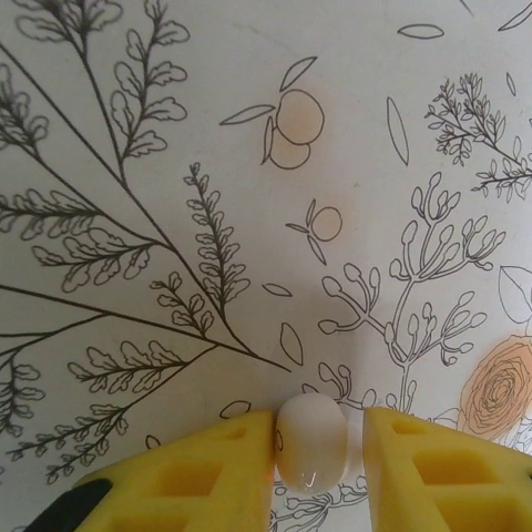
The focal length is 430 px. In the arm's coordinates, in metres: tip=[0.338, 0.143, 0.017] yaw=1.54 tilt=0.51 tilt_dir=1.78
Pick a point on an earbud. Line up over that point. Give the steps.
Earbud: pixel (311, 444)
Where the gripper would land: (320, 430)
Offset right in the image ≈ -0.004 m
Offset up in the image ≈ 0.001 m
Image right, in the arm's axes = (cos(yaw), sin(yaw)) = (cos(1.54), sin(1.54)) = (0.031, 1.000)
Image up, in the arm's axes = (-sin(yaw), cos(yaw)) = (-1.000, 0.031)
Move = offset right × image right + offset up × image up = -0.004 × (0.031, 1.000) + 0.001 × (-1.000, 0.031) = (-0.001, -0.004) m
Target = tip + move = (0.338, 0.143) + (-0.001, -0.004) = (0.337, 0.139) m
Length of the move = √((-0.001)² + (-0.004)²) = 0.004 m
Lined up before the move (within 0.02 m)? 0.004 < 0.02, so yes
